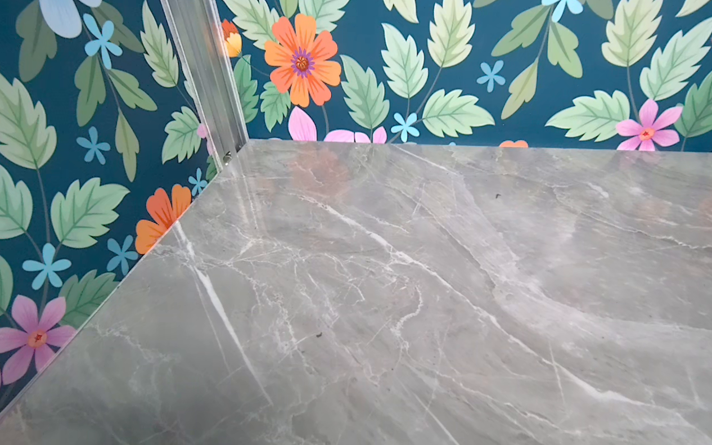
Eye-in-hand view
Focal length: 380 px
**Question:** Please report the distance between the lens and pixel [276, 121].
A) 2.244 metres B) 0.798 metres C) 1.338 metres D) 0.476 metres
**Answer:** D

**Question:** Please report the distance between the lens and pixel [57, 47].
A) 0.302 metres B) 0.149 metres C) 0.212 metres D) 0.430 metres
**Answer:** A

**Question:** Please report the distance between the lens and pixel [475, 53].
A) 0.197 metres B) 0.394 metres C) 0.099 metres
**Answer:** B

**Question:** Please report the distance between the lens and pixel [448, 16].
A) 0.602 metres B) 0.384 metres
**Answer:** B

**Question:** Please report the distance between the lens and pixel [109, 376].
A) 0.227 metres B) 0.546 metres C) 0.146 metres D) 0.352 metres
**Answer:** A

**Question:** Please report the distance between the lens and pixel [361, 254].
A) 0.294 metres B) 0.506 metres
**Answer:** A

